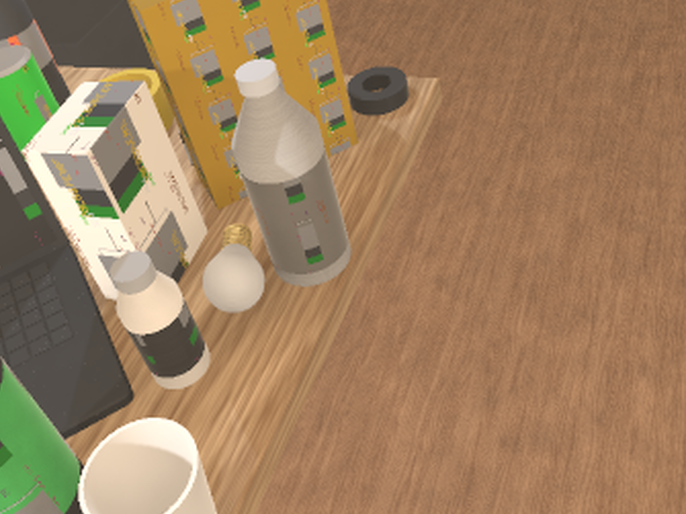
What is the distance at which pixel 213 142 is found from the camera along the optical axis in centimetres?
69.6

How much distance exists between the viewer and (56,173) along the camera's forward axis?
573mm

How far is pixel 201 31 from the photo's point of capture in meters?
0.627

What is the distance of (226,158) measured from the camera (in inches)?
28.06

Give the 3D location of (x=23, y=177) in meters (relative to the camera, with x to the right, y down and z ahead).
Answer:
(-0.295, -0.073, 0.693)

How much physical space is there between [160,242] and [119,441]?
0.689 ft

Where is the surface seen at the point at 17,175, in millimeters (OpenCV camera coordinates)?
(-299, -75, 689)

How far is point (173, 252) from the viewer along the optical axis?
2.198 ft

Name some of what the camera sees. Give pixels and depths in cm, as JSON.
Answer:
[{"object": "box", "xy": [236, 27], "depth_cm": 63.9}, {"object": "bottle", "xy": [287, 179], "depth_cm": 57.0}, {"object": "cup", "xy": [146, 490], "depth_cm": 51.1}]

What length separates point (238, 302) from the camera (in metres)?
0.617

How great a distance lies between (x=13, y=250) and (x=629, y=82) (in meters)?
1.818

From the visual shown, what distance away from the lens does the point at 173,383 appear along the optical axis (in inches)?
23.51

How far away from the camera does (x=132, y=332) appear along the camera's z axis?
0.558 m
